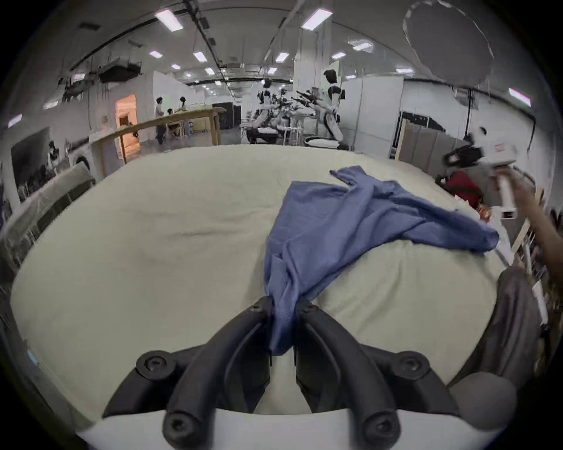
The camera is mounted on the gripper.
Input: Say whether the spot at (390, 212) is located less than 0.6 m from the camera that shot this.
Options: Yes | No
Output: Yes
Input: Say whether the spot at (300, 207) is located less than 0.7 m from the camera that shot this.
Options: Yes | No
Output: Yes
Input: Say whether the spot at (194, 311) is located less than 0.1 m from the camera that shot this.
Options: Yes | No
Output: No
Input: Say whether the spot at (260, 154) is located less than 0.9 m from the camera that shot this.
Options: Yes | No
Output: Yes
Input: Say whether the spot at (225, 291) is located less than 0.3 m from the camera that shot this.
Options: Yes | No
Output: Yes
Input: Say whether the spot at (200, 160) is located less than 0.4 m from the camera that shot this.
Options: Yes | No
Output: No
